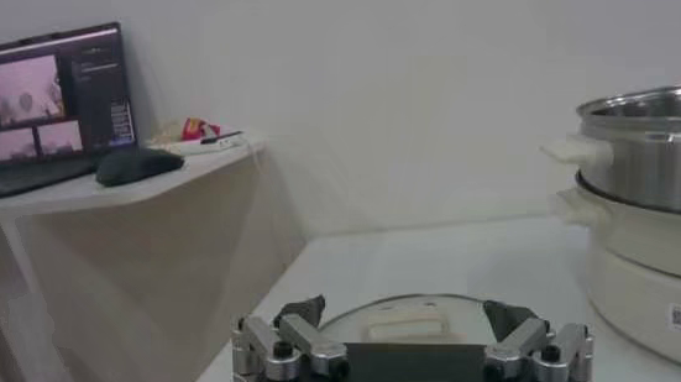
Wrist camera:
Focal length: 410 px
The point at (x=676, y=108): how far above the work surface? 199 mm
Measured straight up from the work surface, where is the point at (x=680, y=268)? 104 mm
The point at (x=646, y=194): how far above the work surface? 164 mm
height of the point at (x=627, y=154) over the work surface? 196 mm
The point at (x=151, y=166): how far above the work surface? 218 mm
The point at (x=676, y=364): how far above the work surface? 0 mm
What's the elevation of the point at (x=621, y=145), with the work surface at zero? 203 mm
